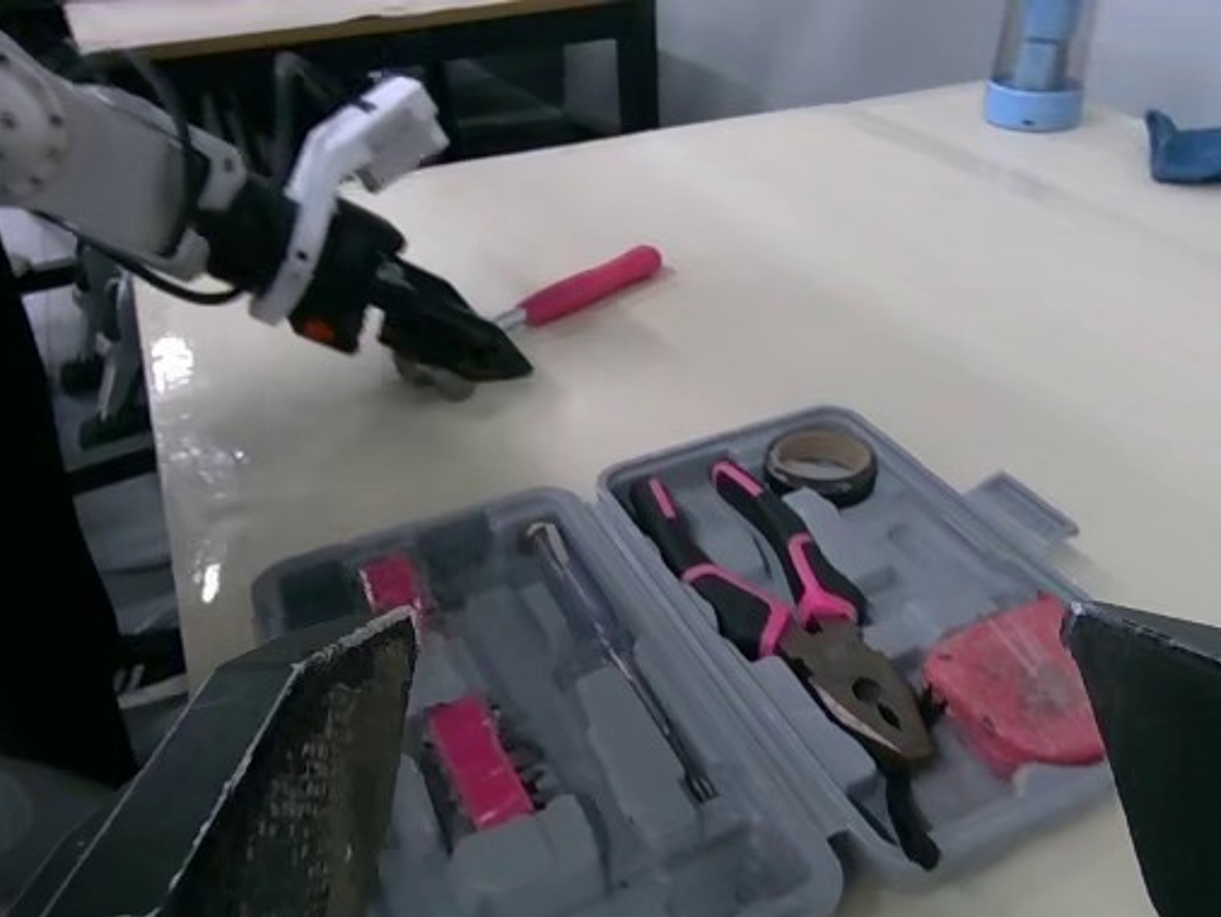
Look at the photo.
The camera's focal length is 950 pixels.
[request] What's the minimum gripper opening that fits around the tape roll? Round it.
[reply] Maybe 0.04 m.
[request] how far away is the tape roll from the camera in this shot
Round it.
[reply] Estimated at 0.37 m.
